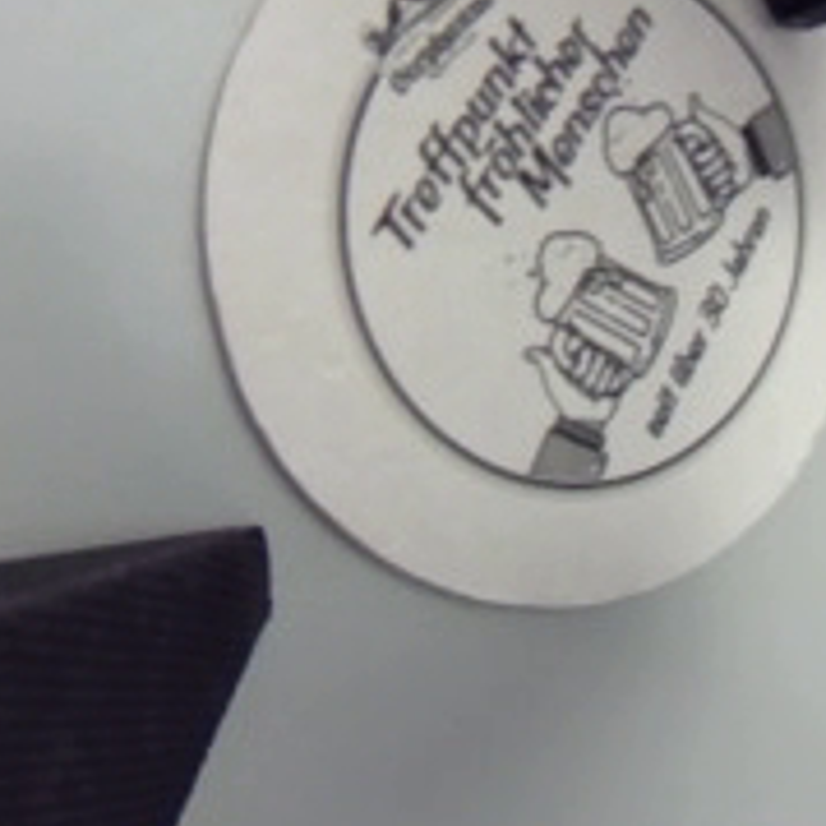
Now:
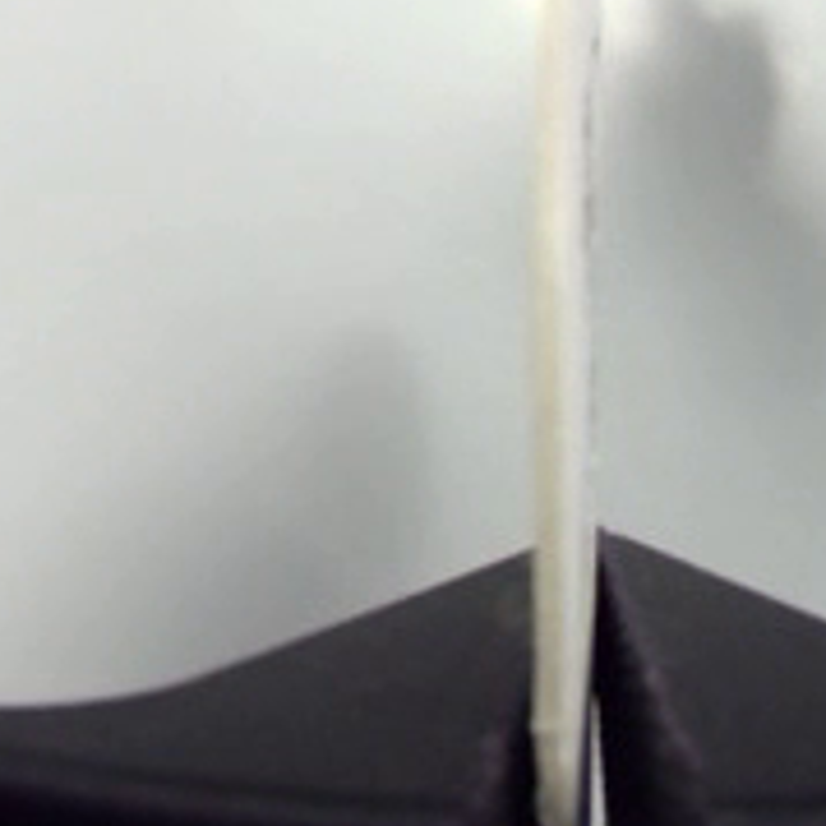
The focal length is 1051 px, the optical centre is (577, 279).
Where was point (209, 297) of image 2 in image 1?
out of view
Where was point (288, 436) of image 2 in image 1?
[239, 190]
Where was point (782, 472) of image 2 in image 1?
out of view
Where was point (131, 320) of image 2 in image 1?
out of view
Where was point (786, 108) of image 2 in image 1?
out of view
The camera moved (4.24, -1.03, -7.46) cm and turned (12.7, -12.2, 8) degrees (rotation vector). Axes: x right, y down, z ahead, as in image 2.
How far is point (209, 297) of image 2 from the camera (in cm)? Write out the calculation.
Match in image 1: out of view, so can't triangulate
Estimated depth ~ 19.4 cm
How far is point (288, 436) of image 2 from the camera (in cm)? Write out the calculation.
Match in image 1: (239, 190)
Lens distortion: too large to triangulate
Estimated depth ~ 19.2 cm
